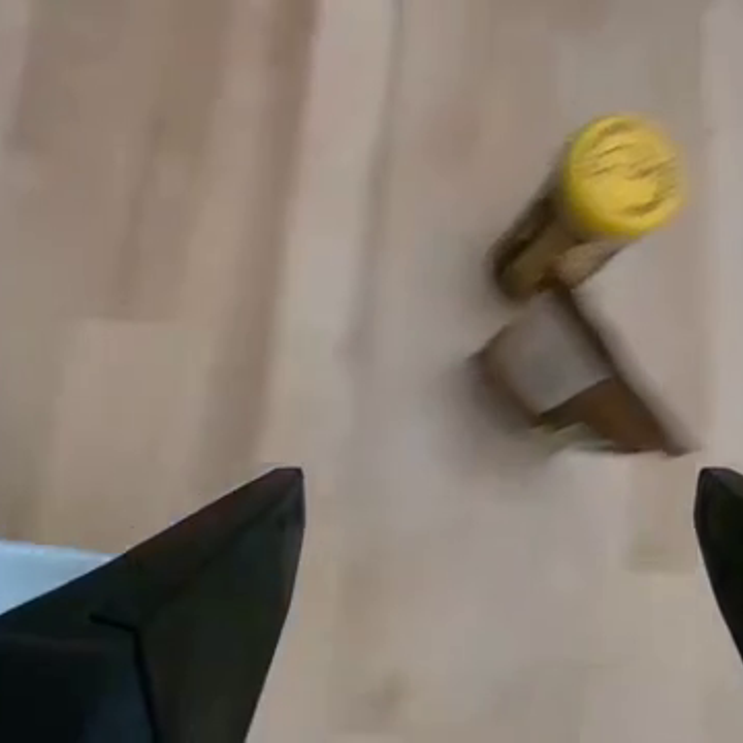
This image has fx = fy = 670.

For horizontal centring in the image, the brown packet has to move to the left.
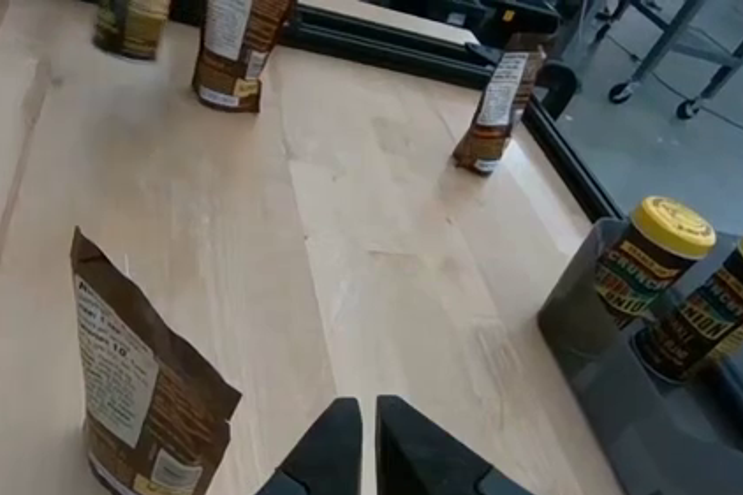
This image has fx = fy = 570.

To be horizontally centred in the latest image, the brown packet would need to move right.
